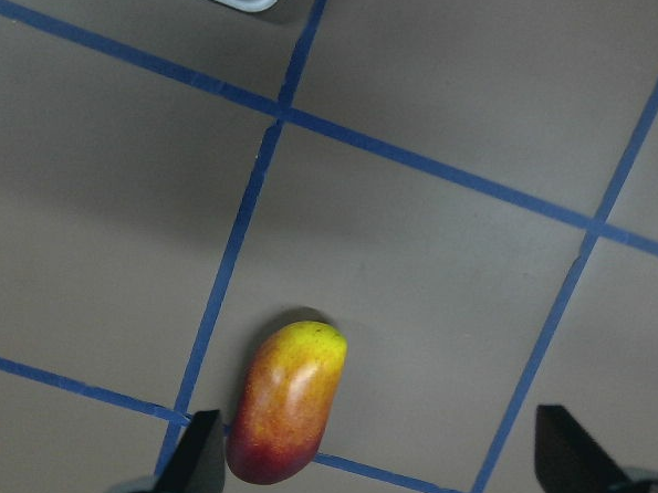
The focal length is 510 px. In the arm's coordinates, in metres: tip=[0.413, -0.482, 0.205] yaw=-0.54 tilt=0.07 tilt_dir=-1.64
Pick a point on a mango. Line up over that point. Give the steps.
Mango: at (294, 371)
Where the gripper would land: (345, 266)
Offset right in the picture ≈ -0.035 m
Offset up in the picture ≈ -0.055 m
Picture right, in the arm's axes = (cos(yaw), sin(yaw)) = (cos(-0.54), sin(-0.54)) = (0.858, -0.514)
Picture up, in the arm's axes = (-sin(yaw), cos(yaw)) = (0.514, 0.858)
Move = offset right * picture right + offset up * picture up = -0.035 * (0.858, -0.514) + (-0.055) * (0.514, 0.858) = (-0.058, -0.029) m
Goal = tip + move = (0.413, -0.482) + (-0.058, -0.029) = (0.355, -0.511) m
Length of the move = sqrt((-0.058)^2 + (-0.029)^2) = 0.065 m
Already lined up (within 0.02 m)? 0.065 >= 0.02, so no
